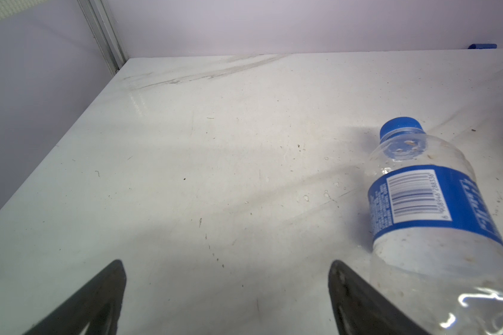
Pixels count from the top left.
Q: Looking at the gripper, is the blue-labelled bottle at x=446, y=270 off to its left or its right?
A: right
